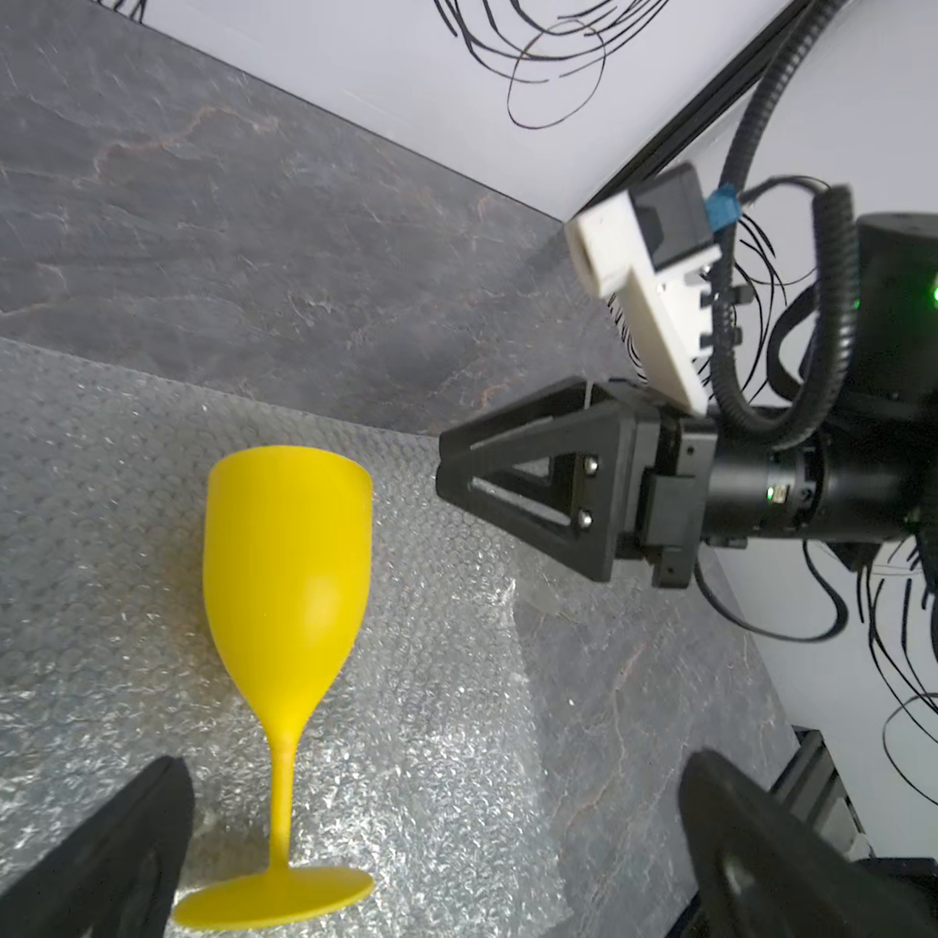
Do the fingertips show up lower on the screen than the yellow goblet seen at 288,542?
Yes.
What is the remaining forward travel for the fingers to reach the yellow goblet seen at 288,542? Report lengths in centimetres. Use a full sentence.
The gripper's remaining advance to be level with the yellow goblet seen at 288,542 is 11.6 centimeters.
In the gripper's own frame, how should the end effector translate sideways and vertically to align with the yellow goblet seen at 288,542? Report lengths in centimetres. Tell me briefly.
The gripper should go 5.9 centimeters left and 3.4 centimeters down.
